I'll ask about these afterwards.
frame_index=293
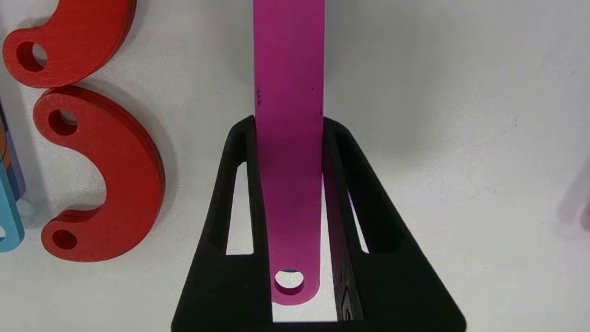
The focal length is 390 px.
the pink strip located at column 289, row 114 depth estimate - 10.9 centimeters
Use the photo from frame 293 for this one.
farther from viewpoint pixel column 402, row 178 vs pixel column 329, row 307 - pixel column 329, row 307
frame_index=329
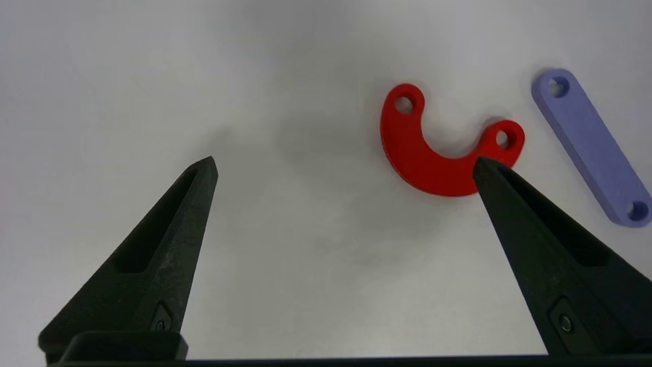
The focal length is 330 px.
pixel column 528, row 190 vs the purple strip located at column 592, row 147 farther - the purple strip located at column 592, row 147
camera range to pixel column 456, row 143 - 16.2 centimeters
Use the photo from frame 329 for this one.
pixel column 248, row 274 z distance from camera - 16.3 centimeters
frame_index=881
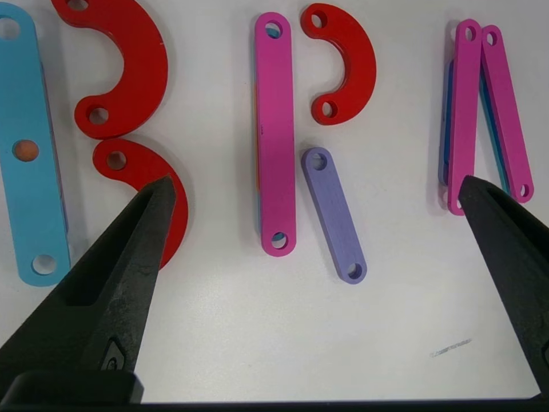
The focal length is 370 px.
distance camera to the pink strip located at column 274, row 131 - 19.9 centimeters
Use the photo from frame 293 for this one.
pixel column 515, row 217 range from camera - 16.3 centimeters
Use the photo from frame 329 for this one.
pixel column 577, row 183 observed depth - 16.4 centimeters
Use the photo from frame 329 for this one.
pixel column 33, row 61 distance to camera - 15.7 centimeters
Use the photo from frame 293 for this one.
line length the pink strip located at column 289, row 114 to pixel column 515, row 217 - 10.9 centimeters
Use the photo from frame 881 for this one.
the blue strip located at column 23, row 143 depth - 16.4 centimeters
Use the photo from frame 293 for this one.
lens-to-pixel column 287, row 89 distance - 10.7 centimeters
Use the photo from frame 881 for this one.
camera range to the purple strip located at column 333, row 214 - 21.9 centimeters
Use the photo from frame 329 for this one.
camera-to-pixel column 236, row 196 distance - 16.1 centimeters
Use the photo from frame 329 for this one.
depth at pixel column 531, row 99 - 16.1 centimeters
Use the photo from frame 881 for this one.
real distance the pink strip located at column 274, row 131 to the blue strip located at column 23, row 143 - 11.5 centimeters
